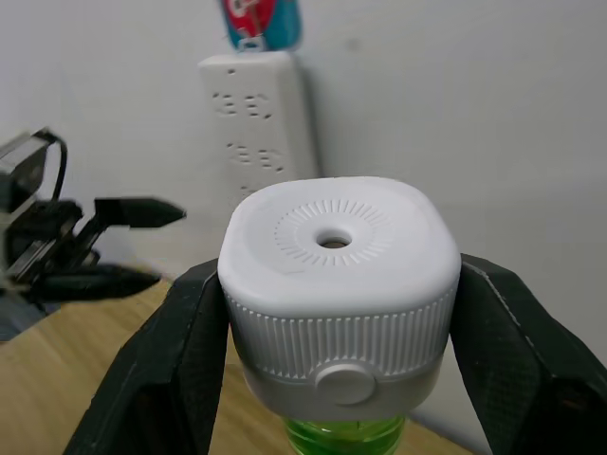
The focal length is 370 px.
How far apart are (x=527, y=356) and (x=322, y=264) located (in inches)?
1.57

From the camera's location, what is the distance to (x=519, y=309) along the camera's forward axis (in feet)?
0.219

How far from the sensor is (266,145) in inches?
11.76

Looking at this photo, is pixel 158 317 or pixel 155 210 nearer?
pixel 158 317

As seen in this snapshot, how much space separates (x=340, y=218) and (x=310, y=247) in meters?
0.017

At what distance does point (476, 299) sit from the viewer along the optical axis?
0.078 metres

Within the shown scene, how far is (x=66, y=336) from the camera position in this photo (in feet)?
1.938

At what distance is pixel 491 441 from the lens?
0.072 meters

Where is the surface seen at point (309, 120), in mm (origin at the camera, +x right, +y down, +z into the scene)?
(3, -83, 292)

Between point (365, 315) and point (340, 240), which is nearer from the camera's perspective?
point (365, 315)

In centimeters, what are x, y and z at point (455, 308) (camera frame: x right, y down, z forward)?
(3.6, 2.0, 8.9)

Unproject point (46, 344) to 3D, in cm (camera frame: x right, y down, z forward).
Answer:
(-41.8, 19.2, 58.5)

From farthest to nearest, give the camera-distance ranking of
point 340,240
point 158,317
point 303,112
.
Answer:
point 303,112 > point 340,240 > point 158,317

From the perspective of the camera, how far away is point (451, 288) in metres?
0.076

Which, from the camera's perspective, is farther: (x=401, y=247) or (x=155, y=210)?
(x=155, y=210)

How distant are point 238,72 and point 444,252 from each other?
24.2 cm

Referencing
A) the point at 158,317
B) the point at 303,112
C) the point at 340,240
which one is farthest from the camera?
the point at 303,112

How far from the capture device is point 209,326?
0.076m

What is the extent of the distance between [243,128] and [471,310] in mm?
256

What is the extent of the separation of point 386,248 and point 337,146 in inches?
8.70

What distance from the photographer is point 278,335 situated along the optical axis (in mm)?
73

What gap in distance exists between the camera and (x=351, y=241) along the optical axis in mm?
88

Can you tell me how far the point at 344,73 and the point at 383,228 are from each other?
20.1 cm
